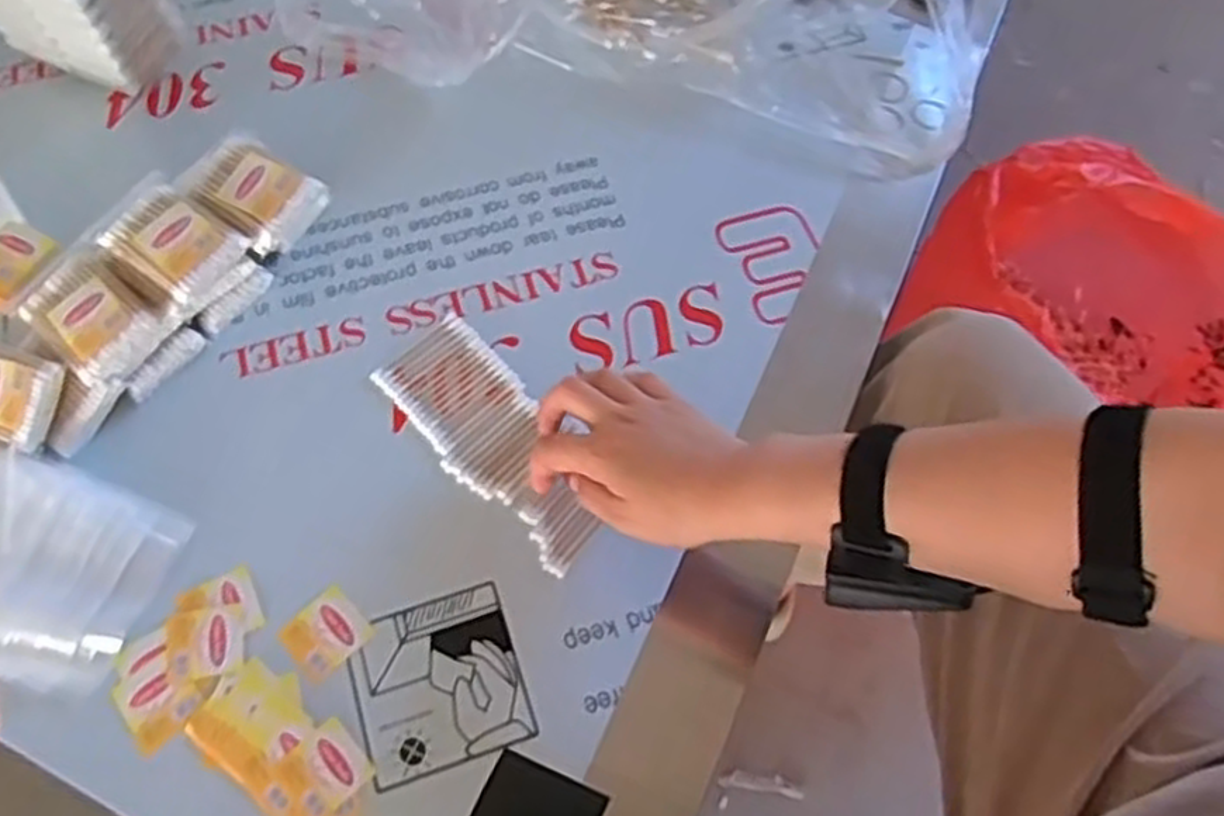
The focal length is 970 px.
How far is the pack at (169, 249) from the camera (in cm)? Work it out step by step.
Endpoints: (122, 202), (219, 294)
Physical size: about 8.5 cm
Size in pixels = sqrt((219 - 122)^2 + (294 - 202)^2) = 134 px
Depth = focal length * physical size / size in pixels = 970 * 8.5 / 134 = 61.5 cm
